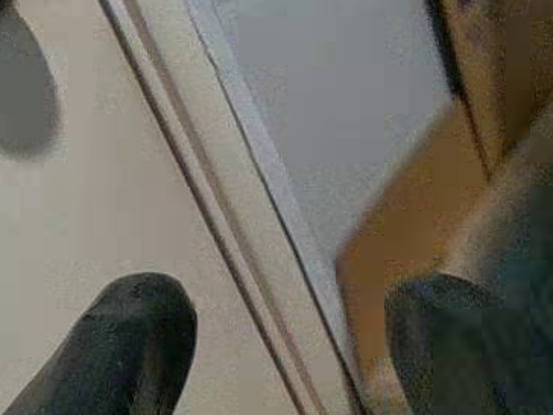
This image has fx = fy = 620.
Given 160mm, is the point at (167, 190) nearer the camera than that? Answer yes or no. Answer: no
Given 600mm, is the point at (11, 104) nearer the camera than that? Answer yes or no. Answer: yes
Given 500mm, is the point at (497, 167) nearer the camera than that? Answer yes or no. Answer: no
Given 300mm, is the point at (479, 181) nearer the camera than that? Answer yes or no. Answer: no
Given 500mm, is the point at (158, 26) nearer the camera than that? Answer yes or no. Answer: yes
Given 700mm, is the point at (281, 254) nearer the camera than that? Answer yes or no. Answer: yes
